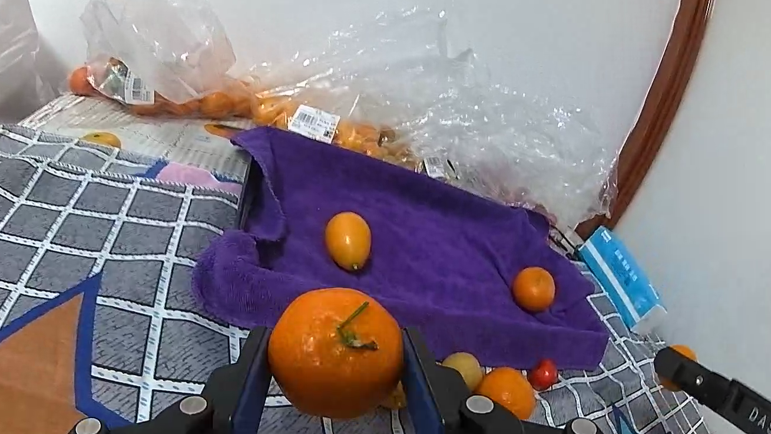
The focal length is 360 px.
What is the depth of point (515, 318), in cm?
28.1
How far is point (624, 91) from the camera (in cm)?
50.6
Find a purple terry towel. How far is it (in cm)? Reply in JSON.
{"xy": [450, 250], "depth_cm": 33.3}
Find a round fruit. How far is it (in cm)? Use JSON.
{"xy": [336, 349], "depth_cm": 9.6}
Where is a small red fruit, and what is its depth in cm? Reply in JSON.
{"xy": [542, 375], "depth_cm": 22.0}
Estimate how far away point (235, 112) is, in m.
0.42
